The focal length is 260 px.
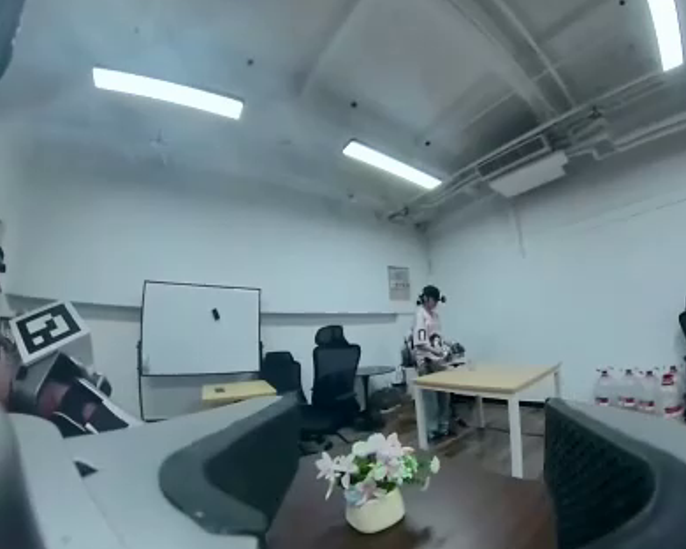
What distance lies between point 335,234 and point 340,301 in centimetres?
98.8

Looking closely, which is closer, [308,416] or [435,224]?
[308,416]

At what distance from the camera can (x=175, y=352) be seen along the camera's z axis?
2606mm

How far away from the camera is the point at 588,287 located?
2.219 m

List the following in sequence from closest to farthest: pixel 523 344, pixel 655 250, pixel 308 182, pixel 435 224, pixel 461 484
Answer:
pixel 461 484 → pixel 655 250 → pixel 523 344 → pixel 308 182 → pixel 435 224

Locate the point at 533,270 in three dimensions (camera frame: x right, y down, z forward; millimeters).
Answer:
(2480, -60, 2890)

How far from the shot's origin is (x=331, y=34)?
1.884 meters

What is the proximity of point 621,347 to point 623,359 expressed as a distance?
142 millimetres

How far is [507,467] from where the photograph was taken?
5.123 ft

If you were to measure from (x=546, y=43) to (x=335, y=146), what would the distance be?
2651 mm

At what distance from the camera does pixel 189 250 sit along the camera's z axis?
3.077 meters

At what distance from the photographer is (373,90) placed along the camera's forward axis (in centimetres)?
243.0

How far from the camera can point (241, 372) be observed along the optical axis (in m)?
2.902

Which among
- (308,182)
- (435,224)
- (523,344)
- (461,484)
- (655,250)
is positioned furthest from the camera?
(435,224)

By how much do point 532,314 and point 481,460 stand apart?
2.042 m

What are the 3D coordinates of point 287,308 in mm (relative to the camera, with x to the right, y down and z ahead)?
(-715, 435, 3477)

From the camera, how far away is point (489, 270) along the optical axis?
11.579ft

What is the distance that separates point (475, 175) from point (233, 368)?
379.2 cm

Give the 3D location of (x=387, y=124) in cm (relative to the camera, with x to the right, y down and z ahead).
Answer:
(45.7, -177.7, 286.4)

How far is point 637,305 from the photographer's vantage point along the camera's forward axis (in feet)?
5.530

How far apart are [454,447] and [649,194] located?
346.9 centimetres

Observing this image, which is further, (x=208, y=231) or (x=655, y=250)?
(x=208, y=231)

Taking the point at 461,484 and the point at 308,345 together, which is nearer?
the point at 461,484
